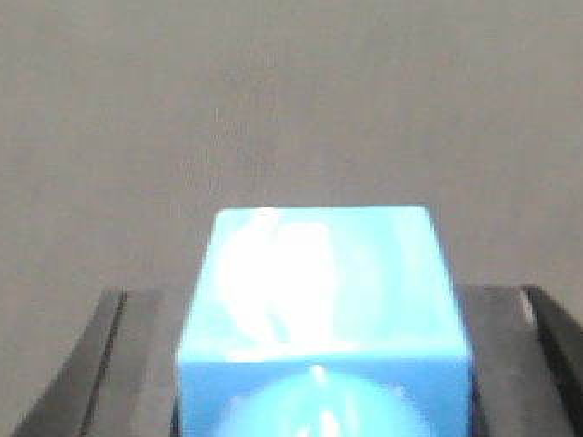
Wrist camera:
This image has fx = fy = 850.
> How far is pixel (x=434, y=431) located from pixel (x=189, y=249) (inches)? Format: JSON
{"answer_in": 12.4}
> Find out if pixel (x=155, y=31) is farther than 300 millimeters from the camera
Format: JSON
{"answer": true}
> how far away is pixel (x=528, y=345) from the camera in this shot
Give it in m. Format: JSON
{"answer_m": 0.103}
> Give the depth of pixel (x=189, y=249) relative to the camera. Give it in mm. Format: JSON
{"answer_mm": 402}
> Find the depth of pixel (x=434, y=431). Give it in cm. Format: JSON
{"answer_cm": 9.3}
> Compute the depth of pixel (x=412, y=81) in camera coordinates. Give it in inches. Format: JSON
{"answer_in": 18.1}
